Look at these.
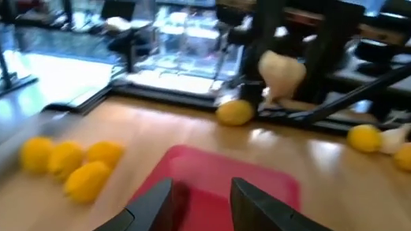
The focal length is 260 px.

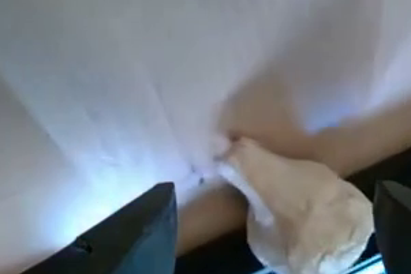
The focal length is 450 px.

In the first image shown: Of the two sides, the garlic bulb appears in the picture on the right.
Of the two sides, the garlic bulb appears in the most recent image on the right.
